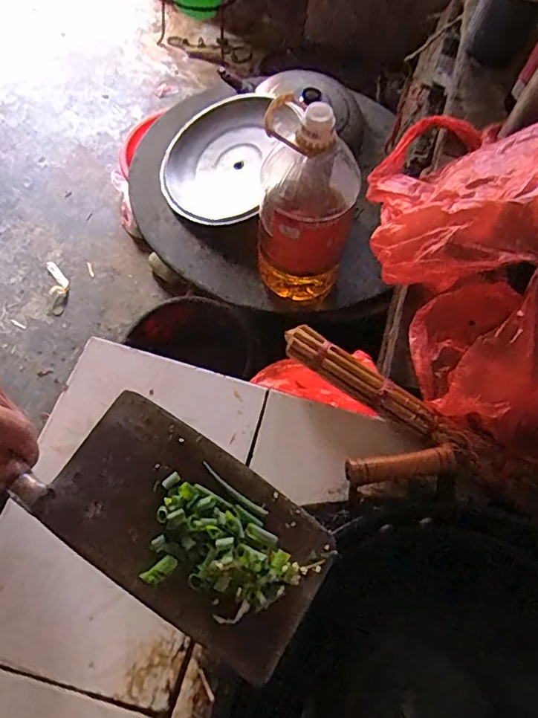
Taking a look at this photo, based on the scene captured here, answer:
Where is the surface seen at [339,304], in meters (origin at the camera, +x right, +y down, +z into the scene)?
(0.145, -0.112, 1.041)

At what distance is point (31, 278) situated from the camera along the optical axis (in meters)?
1.49

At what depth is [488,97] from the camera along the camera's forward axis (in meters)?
0.78

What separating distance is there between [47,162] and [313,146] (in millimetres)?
1314

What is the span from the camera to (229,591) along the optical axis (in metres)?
0.38

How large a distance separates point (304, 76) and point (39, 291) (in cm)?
92.6

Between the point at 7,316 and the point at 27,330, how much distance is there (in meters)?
0.08

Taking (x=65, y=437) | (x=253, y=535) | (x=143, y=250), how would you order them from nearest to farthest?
(x=253, y=535)
(x=65, y=437)
(x=143, y=250)

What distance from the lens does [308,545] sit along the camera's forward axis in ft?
1.34

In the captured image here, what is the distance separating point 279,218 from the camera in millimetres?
822

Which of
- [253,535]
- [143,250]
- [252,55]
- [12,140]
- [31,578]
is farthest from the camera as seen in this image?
[252,55]

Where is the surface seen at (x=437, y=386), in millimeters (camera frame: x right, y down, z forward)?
(170, 28, 515)

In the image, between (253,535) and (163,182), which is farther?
(163,182)

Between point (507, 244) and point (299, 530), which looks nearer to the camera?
point (299, 530)

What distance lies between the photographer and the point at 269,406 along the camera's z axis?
53.2cm

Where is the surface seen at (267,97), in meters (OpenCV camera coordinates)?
(-0.004, -0.557, 1.085)

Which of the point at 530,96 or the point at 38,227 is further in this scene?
the point at 38,227

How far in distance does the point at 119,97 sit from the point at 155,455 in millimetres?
1841

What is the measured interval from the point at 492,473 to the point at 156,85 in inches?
74.32

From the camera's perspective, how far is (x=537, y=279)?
45.1 cm

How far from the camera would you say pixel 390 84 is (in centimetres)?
174.3

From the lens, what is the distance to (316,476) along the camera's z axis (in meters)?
0.51

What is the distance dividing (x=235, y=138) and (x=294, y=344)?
2.433 ft
